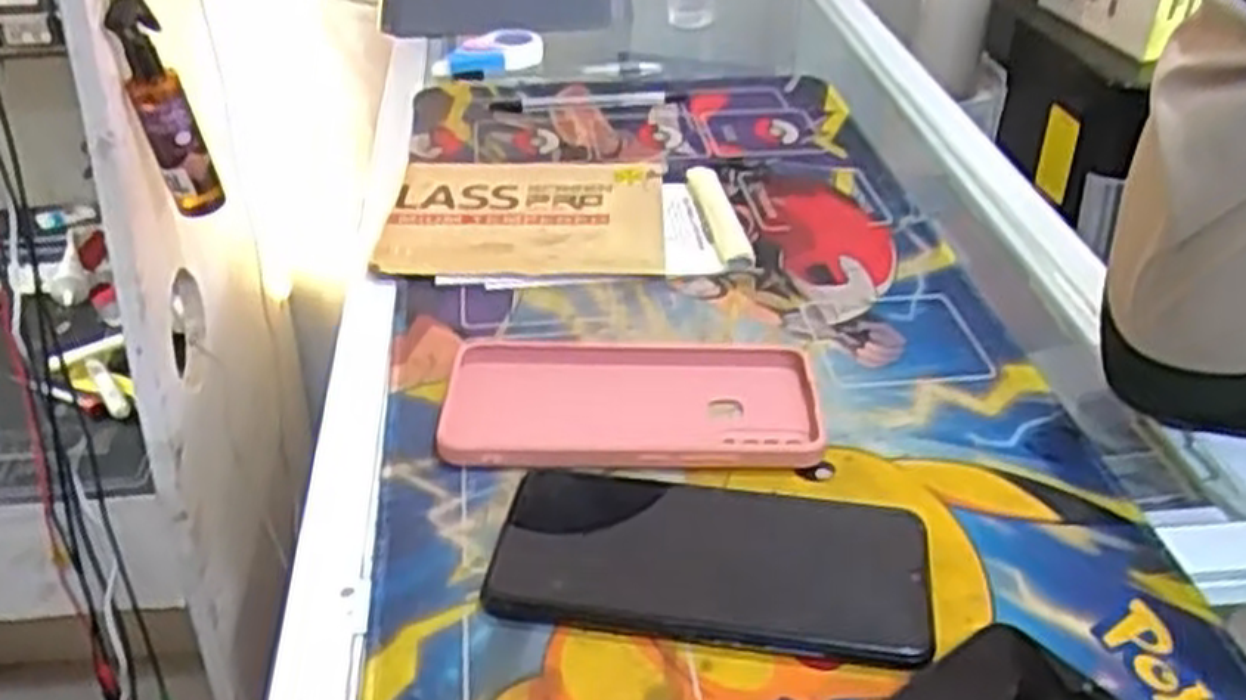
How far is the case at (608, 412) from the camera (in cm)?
50.8
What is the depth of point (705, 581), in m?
0.418
